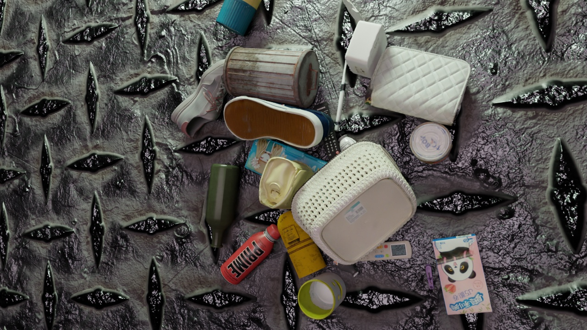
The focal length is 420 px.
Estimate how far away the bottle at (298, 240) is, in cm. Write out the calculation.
Endpoints: (286, 211), (313, 273)
Actual size: about 15.7 cm
Size in pixels = sqrt((313 - 286)^2 + (273 - 211)^2) = 68 px
Distance = focal length * actual size / size in pixels = 420 * 15.7 / 68 = 97.0 cm
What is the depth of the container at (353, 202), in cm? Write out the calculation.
Endpoints: (312, 239), (398, 167)
Actual size: about 22.9 cm
Size in pixels = sqrt((398 - 312)^2 + (239 - 167)^2) = 112 px
Distance = focal length * actual size / size in pixels = 420 * 22.9 / 112 = 85.9 cm
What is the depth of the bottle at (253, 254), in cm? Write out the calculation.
Endpoints: (225, 279), (277, 227)
Actual size: about 17.9 cm
Size in pixels = sqrt((277 - 225)^2 + (279 - 227)^2) = 74 px
Distance = focal length * actual size / size in pixels = 420 * 17.9 / 74 = 101.6 cm
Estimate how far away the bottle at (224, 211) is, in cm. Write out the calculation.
Endpoints: (226, 164), (215, 247)
Actual size: about 21.0 cm
Size in pixels = sqrt((226 - 215)^2 + (247 - 164)^2) = 84 px
Distance = focal length * actual size / size in pixels = 420 * 21.0 / 84 = 105.0 cm
